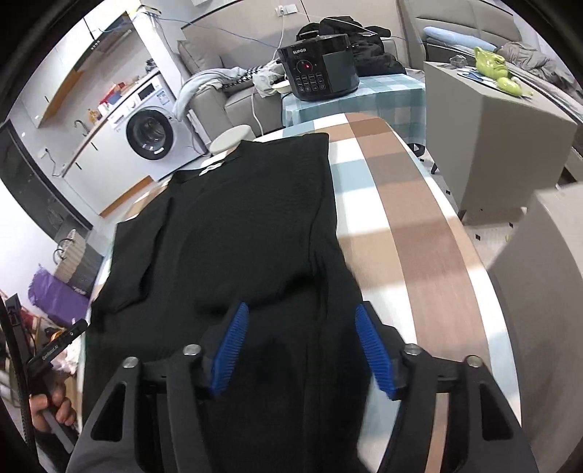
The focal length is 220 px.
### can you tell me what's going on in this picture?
a dark garment is spread out over a striped surface in a home, with a washing machine in the background and gripper fingers with blue tips in the foreground.

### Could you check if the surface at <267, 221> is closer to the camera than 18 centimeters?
nope

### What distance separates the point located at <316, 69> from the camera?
57.9 centimeters

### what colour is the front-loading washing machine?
white, with a dark door

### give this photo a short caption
dark clothing laid out on a striped cover

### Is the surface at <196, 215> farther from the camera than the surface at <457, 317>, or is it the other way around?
the surface at <196, 215>

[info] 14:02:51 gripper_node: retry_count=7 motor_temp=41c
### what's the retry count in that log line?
7

